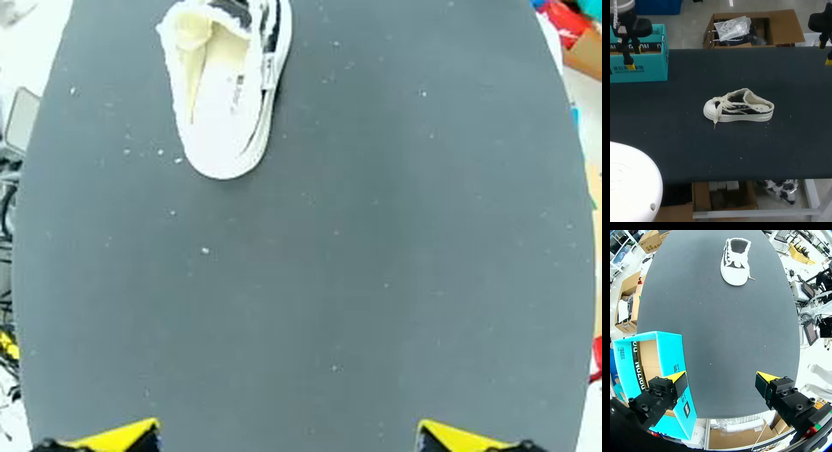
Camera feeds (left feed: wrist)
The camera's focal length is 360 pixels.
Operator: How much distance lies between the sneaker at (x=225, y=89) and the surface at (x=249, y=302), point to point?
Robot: 20.8 cm
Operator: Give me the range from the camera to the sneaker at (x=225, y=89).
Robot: 33.4 cm
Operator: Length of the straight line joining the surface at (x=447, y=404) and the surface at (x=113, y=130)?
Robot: 45.3 cm
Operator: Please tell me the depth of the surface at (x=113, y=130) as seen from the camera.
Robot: 35.0 cm
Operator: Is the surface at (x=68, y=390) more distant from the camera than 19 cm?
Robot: yep
